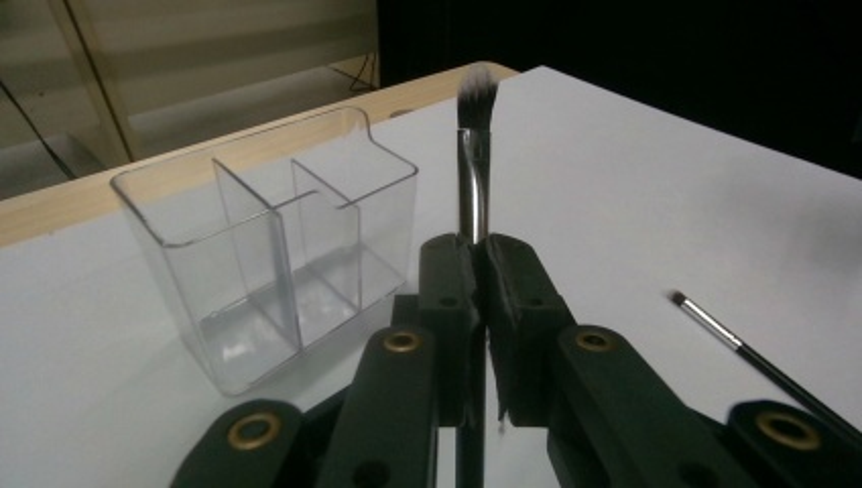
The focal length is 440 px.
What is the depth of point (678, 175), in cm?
43.5
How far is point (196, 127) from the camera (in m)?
1.552
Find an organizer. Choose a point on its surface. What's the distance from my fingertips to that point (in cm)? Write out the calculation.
Where the fingertips would meet: at (469, 273), depth: about 11.4 cm
Organizer: at (271, 214), depth: about 17.4 cm
Ahead = object depth - fingertip depth = 17.4 - 11.4 = 6.0 cm
Right of the fingertips: about -7.3 cm
Down from the fingertips: about -1.9 cm
Distance = sqrt(ahead^2 + right^2 + down^2) = sqrt(6.0^2 + (-7.3)^2 + (-1.9)^2) = 9.6 cm
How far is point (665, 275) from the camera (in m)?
0.321
